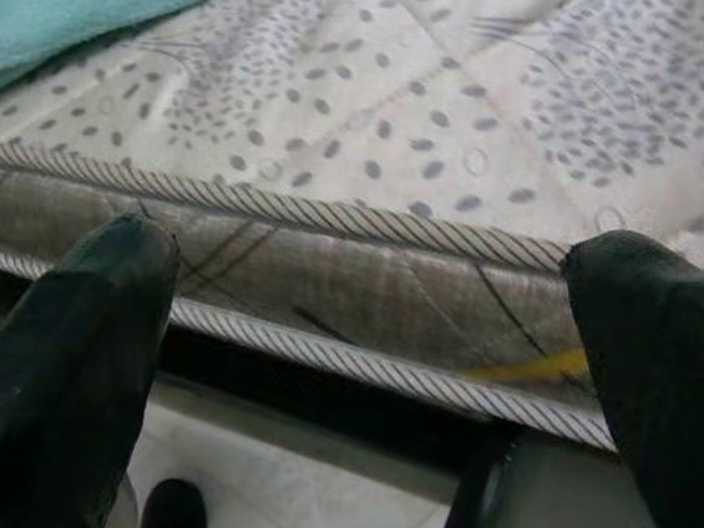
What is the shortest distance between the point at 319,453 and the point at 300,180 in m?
0.448

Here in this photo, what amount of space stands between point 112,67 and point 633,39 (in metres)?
0.208

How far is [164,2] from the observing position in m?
0.261

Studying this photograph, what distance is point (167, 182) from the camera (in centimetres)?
22.5

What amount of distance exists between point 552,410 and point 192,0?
22.2 cm

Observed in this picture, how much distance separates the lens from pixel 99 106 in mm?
251

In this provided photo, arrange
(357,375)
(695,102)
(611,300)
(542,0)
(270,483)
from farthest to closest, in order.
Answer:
1. (270,483)
2. (357,375)
3. (542,0)
4. (695,102)
5. (611,300)

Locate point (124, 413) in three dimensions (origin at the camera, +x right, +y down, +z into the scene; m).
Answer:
(-0.030, 0.020, 0.079)

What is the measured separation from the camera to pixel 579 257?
0.104 metres

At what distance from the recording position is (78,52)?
0.884ft

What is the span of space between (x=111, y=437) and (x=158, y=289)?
23 mm

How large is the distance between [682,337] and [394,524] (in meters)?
0.546

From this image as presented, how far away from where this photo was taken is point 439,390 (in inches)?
8.71

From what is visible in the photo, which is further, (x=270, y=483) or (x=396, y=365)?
(x=270, y=483)

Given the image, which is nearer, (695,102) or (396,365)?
(695,102)

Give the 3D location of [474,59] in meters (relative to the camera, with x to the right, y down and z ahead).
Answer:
(0.043, -0.072, 0.211)

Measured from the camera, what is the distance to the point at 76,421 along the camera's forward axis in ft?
0.210

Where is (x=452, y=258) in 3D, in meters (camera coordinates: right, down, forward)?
(0.030, -0.002, 0.187)

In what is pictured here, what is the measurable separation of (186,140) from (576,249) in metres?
0.168

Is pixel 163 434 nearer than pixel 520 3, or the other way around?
pixel 520 3

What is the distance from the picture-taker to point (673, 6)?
0.655 feet

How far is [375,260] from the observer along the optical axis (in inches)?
7.73

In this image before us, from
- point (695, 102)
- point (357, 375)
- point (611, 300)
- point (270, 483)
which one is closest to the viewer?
point (611, 300)
